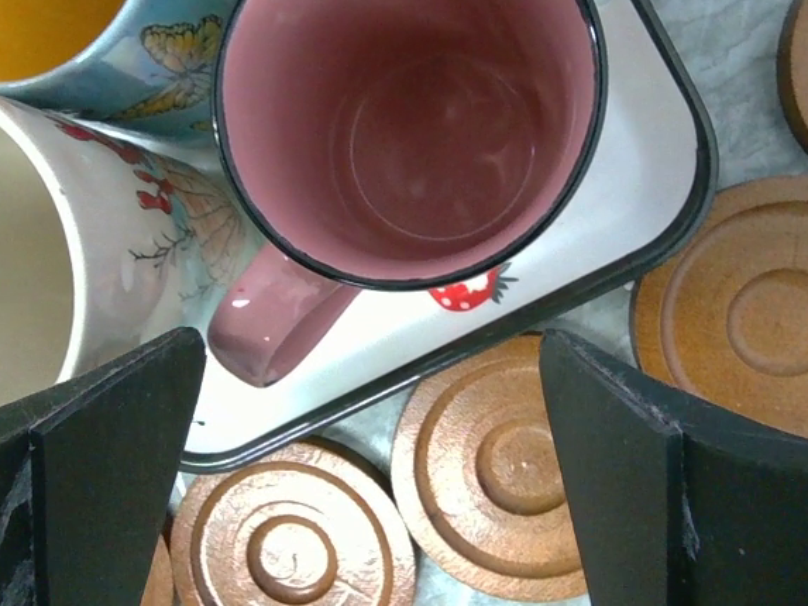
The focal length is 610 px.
| finger-to-coaster located at (x=794, y=317) gap | 17.5 cm. |
| forward gap from the gripper tips along the approach axis to the tray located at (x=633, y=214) | 8.3 cm. |
| forward gap from the gripper tips along the approach axis to the butterfly mug located at (x=76, y=27) | 10.1 cm. |
| left/right shift for the tray | 9.7 cm to the right. |
